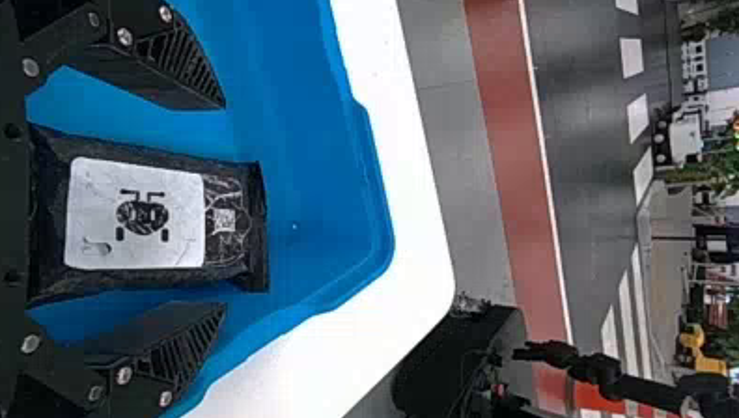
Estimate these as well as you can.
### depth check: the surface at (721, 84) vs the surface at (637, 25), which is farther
Farther: the surface at (721, 84)

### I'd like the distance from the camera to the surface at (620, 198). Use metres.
Close to 5.02 m.

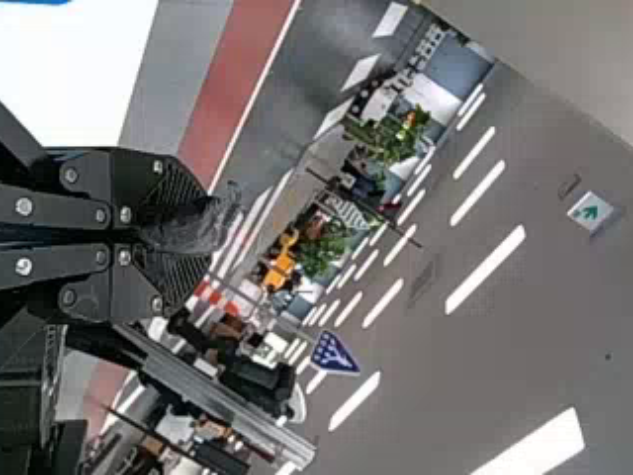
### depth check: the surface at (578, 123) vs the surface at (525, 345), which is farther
Farther: the surface at (578, 123)

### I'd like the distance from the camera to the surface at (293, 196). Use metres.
Close to 8.93 m.

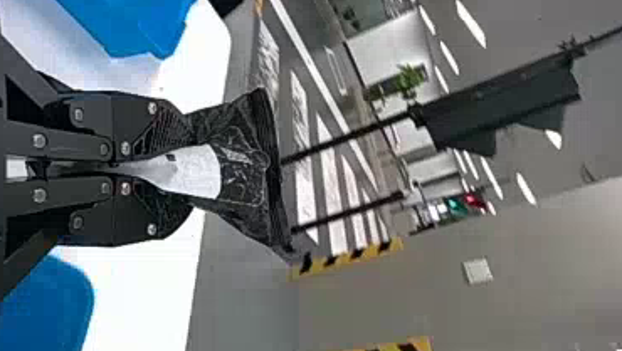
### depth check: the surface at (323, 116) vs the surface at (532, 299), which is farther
Farther: the surface at (323, 116)

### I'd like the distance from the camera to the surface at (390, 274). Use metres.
Close to 2.26 m.

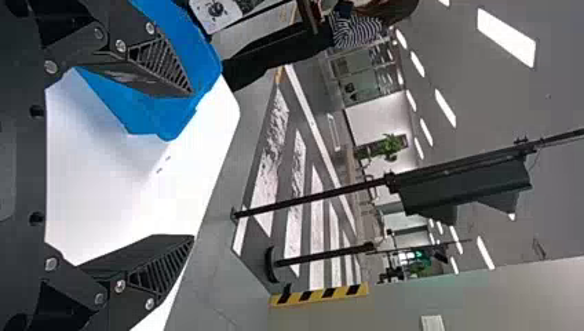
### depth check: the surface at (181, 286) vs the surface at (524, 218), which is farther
Farther: the surface at (524, 218)

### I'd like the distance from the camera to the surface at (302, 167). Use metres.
Close to 4.37 m.

